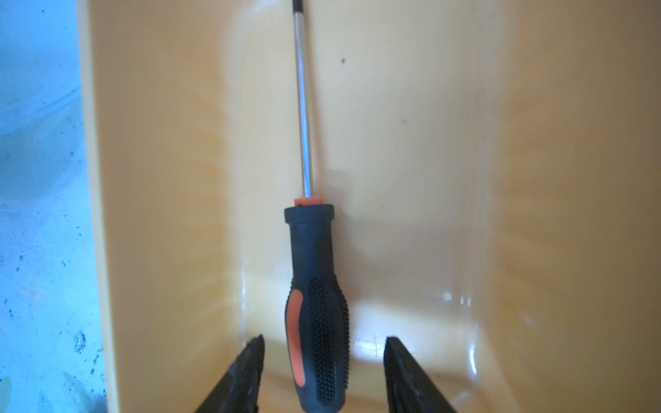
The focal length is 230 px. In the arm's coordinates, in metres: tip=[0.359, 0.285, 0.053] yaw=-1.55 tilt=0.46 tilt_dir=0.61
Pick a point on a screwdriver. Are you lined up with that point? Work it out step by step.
Screwdriver: at (315, 310)
Where the gripper would land: (329, 329)
Gap right in the picture ~ -0.006 m
Gap up in the picture ~ 0.008 m
Picture right, in the arm's axes = (cos(yaw), sin(yaw)) = (cos(-1.55), sin(-1.55)) = (0.021, -1.000)
Picture up, in the arm's axes = (-sin(yaw), cos(yaw)) = (1.000, 0.021)
Move = gap right * picture right + gap up * picture up = -0.006 * (0.021, -1.000) + 0.008 * (1.000, 0.021) = (0.008, 0.006) m
Goal = tip + move = (0.359, 0.285) + (0.008, 0.006) = (0.367, 0.291) m
Distance to move = sqrt(0.008**2 + 0.006**2) = 0.010 m
Lined up (within 0.02 m)? 0.010 < 0.02, so yes
